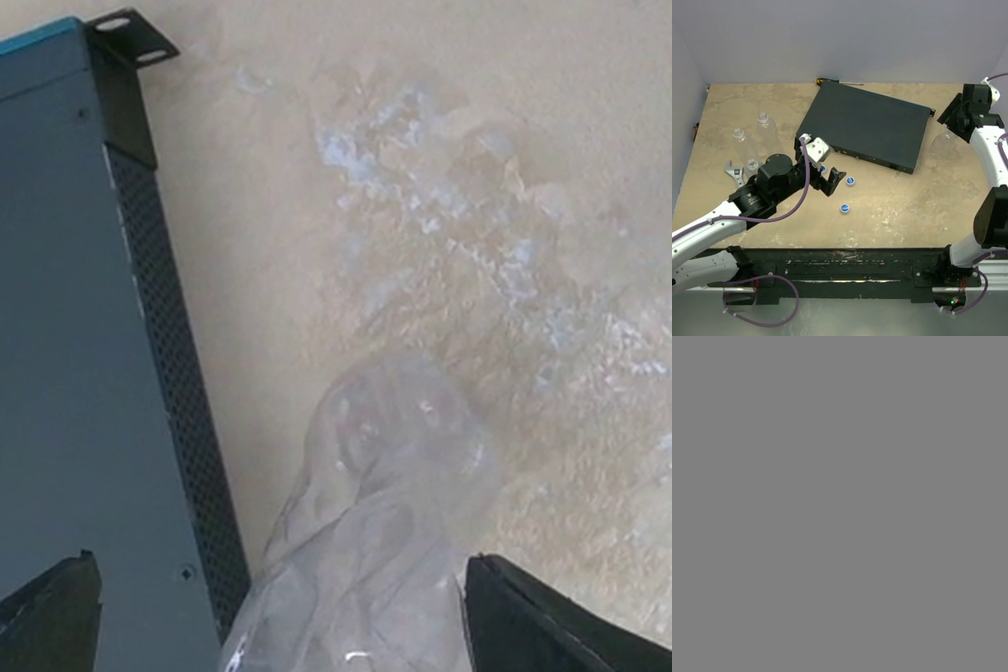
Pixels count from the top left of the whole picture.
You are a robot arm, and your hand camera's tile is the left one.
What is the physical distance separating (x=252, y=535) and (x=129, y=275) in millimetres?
104

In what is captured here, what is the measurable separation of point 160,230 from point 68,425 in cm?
8.0

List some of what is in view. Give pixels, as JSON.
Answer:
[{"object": "clear bottle", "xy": [367, 518]}]

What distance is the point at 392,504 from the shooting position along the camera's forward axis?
30.0 centimetres

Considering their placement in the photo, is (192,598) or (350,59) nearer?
(192,598)

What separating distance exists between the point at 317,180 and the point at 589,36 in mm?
104

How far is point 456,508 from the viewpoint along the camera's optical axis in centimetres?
30.8

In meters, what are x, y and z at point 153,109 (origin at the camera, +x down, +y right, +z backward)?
(-0.086, -0.070, -0.341)

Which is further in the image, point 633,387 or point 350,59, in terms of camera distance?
point 350,59

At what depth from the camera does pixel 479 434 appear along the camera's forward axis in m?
0.312

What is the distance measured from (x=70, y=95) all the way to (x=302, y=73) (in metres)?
0.084

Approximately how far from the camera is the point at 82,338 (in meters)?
0.295

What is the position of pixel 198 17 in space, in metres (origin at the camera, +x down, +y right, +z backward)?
(-0.119, -0.052, -0.340)

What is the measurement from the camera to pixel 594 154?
310mm

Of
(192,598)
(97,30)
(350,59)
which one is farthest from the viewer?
(350,59)

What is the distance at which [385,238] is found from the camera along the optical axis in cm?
32.2

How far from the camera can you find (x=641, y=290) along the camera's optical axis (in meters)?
0.304

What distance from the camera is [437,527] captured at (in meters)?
0.301
